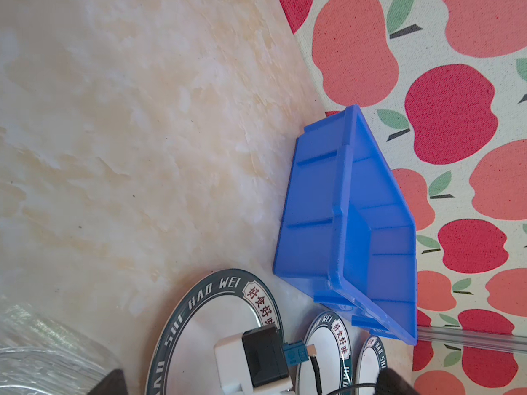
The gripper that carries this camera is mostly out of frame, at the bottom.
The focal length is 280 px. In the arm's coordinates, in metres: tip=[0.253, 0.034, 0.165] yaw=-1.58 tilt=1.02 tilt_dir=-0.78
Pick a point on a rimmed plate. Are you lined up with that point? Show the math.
Rimmed plate: at (327, 335)
Spot straight below the gripper: (78, 331)
Error right in the image ≈ 0.370 m
Error up in the image ≈ -0.050 m
Image right, in the arm's axes = (cos(yaw), sin(yaw)) = (cos(-1.58), sin(-1.58)) = (-0.009, -1.000)
Image up, in the arm's axes = (-sin(yaw), cos(yaw)) = (1.000, -0.009)
Move = error right * image right + error up * image up = 0.370 * (-0.009, -1.000) + (-0.050) * (1.000, -0.009) = (-0.053, -0.370) m
Goal = tip + move = (0.253, 0.034) + (-0.053, -0.370) = (0.200, -0.336) m
Length of the move = sqrt((-0.053)^2 + (-0.370)^2) = 0.374 m
Lined up (within 0.02 m)? 0.374 >= 0.02, so no
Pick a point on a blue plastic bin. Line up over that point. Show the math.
Blue plastic bin: at (330, 252)
Spot straight below the gripper: (78, 331)
Error right in the image ≈ 0.212 m
Error up in the image ≈ 0.060 m
Image right, in the arm's axes = (cos(yaw), sin(yaw)) = (cos(-1.58), sin(-1.58)) = (-0.009, -1.000)
Image up, in the arm's axes = (-sin(yaw), cos(yaw)) = (1.000, -0.009)
Move = error right * image right + error up * image up = 0.212 * (-0.009, -1.000) + 0.060 * (1.000, -0.009) = (0.058, -0.213) m
Goal = tip + move = (0.253, 0.034) + (0.058, -0.213) = (0.311, -0.179) m
Length of the move = sqrt(0.058^2 + (-0.213)^2) = 0.221 m
Lined up to begin with (within 0.02 m)? 0.221 >= 0.02, so no
